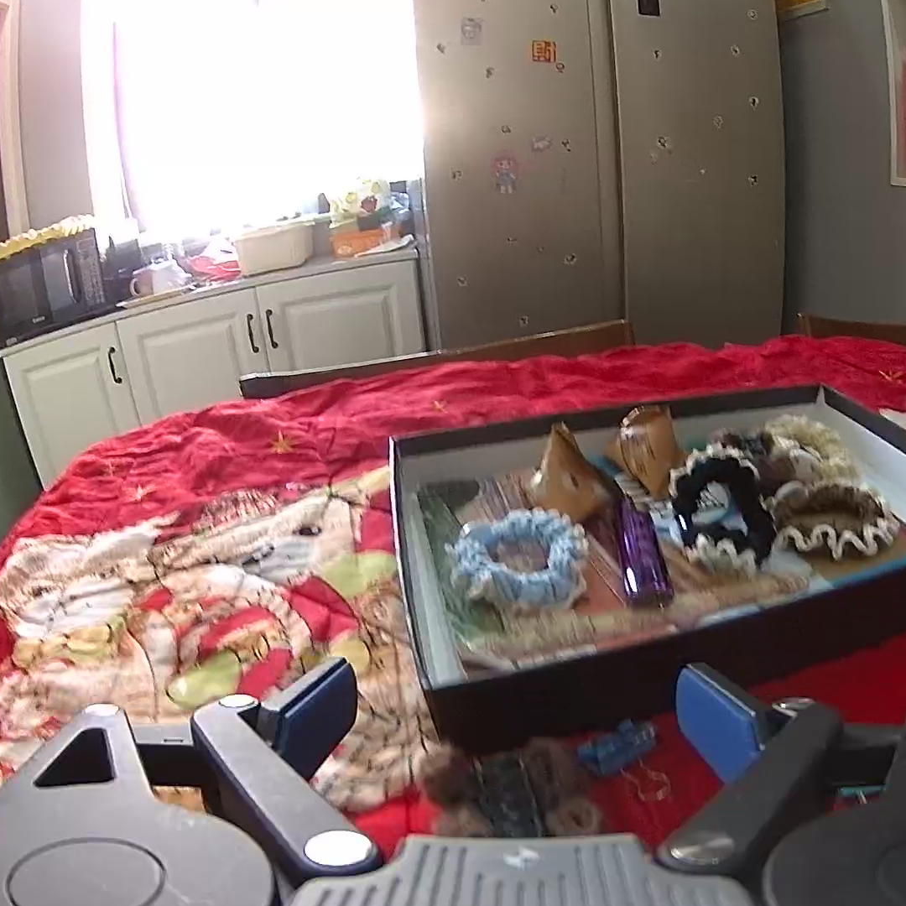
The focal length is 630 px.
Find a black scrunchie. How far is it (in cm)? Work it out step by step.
Pixel: (728, 471)
Opposite edges: (678, 527), (760, 500)
Size in the image = √((760 − 678)² + (527 − 500)²) = 86 px
Physical size ≈ 4.5 cm
Depth = focal length × physical size ÷ size in the image = 630 × 4.5 ÷ 86 = 33.0 cm
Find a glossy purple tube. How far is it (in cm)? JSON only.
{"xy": [639, 550], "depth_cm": 29.6}
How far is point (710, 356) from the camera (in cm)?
60.2
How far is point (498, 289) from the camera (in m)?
1.349
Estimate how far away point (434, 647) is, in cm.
25.9
